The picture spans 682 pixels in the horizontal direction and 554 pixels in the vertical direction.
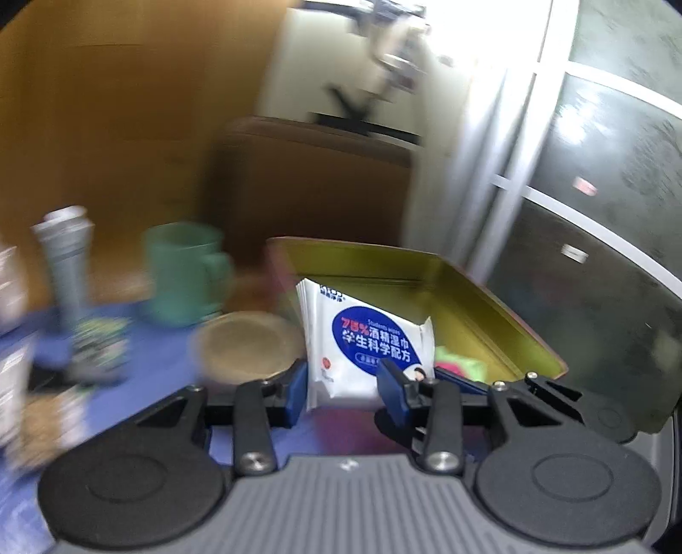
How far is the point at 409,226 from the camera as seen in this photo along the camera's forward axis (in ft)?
2.064

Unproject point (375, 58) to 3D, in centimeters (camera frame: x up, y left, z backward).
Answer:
(32.0, -3.7, -35.1)

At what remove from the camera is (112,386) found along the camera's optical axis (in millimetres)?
209

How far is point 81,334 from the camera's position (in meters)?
0.213

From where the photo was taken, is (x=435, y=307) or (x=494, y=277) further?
(x=494, y=277)

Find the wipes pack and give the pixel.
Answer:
[365, 341]

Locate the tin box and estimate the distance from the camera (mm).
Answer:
(490, 307), 432 mm

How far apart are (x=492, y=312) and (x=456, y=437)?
40.7 cm

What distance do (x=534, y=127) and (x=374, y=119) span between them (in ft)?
0.994

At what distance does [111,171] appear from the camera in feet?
0.903

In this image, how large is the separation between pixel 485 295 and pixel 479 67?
1.576 feet

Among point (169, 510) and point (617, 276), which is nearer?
point (169, 510)

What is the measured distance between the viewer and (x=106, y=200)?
0.288 m

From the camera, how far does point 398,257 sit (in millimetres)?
496

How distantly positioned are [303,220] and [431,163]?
12.07 inches

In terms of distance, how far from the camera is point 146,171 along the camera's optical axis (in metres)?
0.306

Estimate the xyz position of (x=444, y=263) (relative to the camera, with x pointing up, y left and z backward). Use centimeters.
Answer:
(4.3, -16.0, -51.3)

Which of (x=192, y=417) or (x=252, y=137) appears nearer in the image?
(x=192, y=417)

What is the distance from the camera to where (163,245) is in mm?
276
